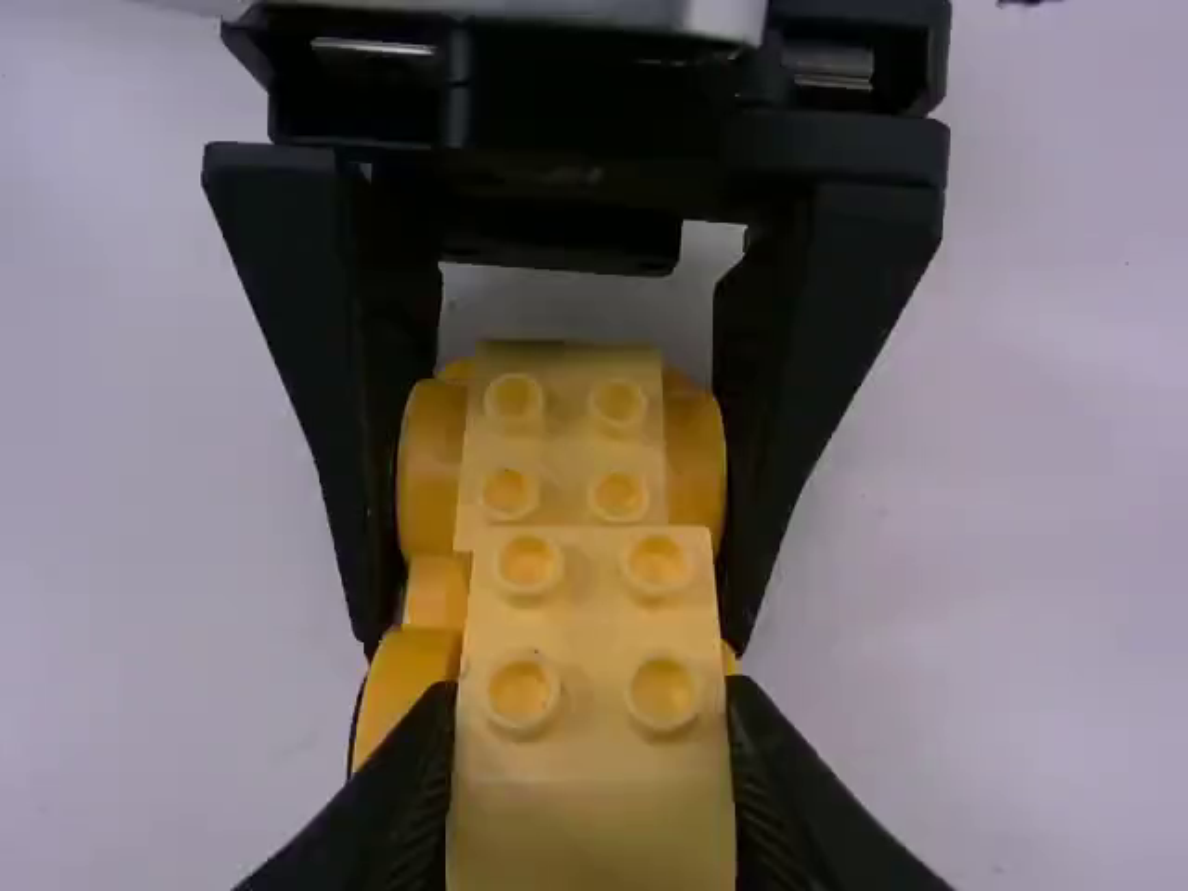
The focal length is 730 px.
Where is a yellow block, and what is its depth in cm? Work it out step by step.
Pixel: (591, 752)
Edges: (459, 709), (723, 709)
Size in pixels = 723 - 459 = 264 px
True size: about 3.1 cm
Depth = focal length * true size / size in pixels = 730 * 3.1 / 264 = 8.6 cm
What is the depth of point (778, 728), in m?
0.076
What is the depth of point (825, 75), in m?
0.101
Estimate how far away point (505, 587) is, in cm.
9.2
